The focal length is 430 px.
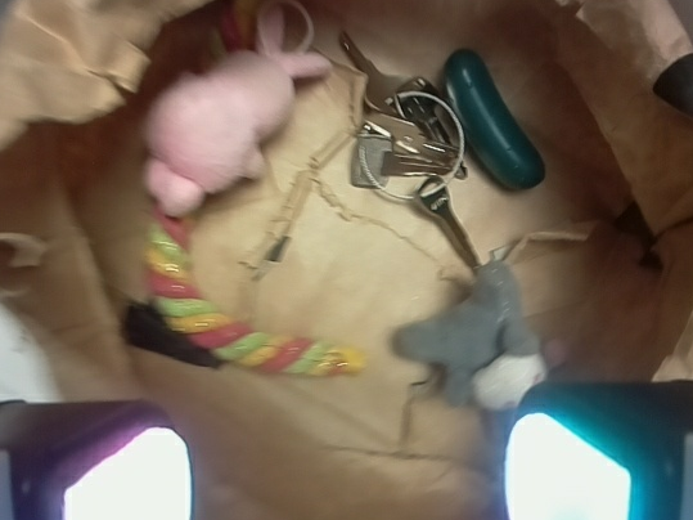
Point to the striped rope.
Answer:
(228,328)

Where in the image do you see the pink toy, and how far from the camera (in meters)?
(215, 121), 0.157 meters

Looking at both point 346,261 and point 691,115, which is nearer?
point 691,115

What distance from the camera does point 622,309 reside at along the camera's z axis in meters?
0.20

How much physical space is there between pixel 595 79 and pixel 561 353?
0.13 meters

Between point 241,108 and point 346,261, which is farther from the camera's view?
point 346,261

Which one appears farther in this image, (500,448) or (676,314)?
(500,448)

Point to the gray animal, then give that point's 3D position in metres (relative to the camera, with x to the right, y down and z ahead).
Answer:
(477,337), at (0.058, 0.034, 0.188)

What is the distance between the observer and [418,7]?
0.621 ft

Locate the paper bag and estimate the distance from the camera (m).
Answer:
(68,39), 0.108 m

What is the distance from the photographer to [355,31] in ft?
0.67

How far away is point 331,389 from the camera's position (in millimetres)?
212

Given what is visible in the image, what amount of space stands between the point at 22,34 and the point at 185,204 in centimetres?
7.8

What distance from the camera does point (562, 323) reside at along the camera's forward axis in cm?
22.1

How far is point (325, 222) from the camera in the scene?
0.699 feet

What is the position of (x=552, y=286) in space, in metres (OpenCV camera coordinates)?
(0.107, 0.014, 0.222)

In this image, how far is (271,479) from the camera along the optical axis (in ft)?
0.67

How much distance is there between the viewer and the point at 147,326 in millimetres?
184

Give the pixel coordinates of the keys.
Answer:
(404, 142)

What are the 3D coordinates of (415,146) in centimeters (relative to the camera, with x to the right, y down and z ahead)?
(3.4, -5.6, 21.2)

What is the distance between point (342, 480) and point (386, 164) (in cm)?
16.0

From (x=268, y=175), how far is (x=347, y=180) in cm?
4.0
